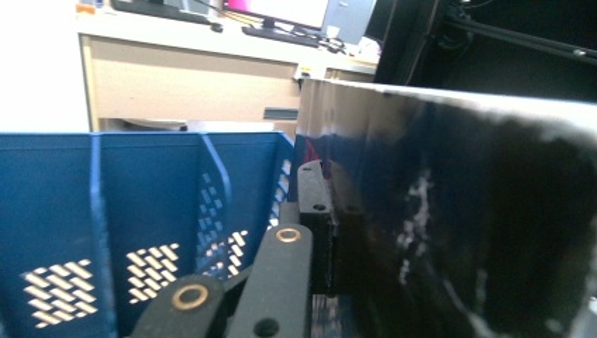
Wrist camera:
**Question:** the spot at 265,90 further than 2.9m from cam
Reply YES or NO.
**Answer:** NO

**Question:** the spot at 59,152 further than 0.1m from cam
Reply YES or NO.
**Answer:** YES

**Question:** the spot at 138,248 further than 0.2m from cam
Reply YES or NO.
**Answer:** YES

